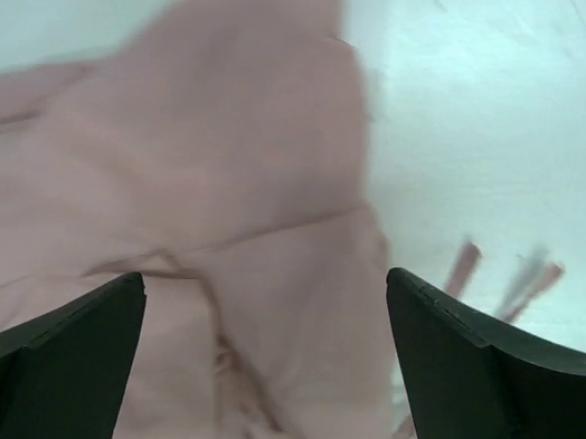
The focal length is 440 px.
Q: For the spot at pixel (309, 249) and the spot at pixel (455, 432), whose distance to the camera is larger?
A: the spot at pixel (309, 249)
Q: How far into the scene is the pink cloth at (223, 230), counting from the camera? No need to be exact. Spell it out.
A: two hundred sixty-two millimetres
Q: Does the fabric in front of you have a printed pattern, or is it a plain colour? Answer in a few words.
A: A plain colour
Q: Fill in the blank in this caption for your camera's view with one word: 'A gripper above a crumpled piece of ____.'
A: Fabric
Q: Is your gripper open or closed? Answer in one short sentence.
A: My gripper is open.
